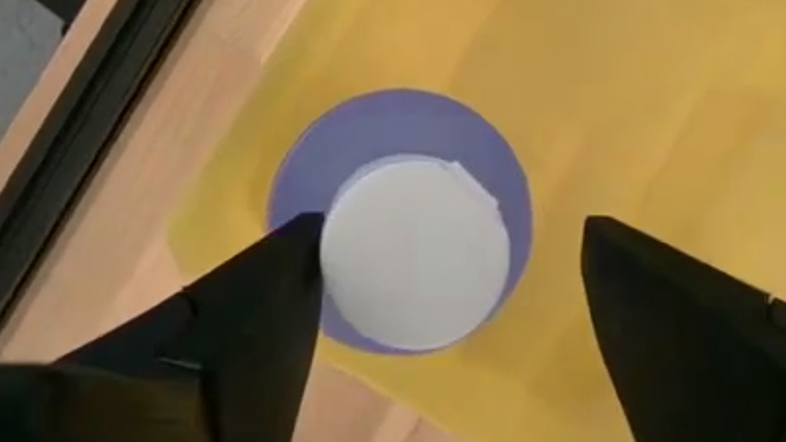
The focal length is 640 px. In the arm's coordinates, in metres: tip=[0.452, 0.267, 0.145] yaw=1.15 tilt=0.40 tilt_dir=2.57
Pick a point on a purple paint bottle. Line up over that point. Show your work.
Purple paint bottle: at (397, 223)
Going straight down, the gripper lands at: (452, 242)
Gap right in the picture ≈ -0.010 m
Gap up in the picture ≈ 0.005 m
Picture right, in the arm's axes = (cos(yaw), sin(yaw)) = (cos(1.15), sin(1.15)) = (0.408, 0.913)
Picture up, in the arm's axes = (-sin(yaw), cos(yaw)) = (-0.913, 0.408)
Move = gap right * picture right + gap up * picture up = -0.010 * (0.408, 0.913) + 0.005 * (-0.913, 0.408) = (-0.009, -0.007) m
Target = tip + move = (0.452, 0.267) + (-0.009, -0.007) = (0.443, 0.260) m
Length of the move = sqrt((-0.009)^2 + (-0.007)^2) = 0.011 m
Lined up to begin with (within 0.02 m)? 0.011 < 0.02, so yes
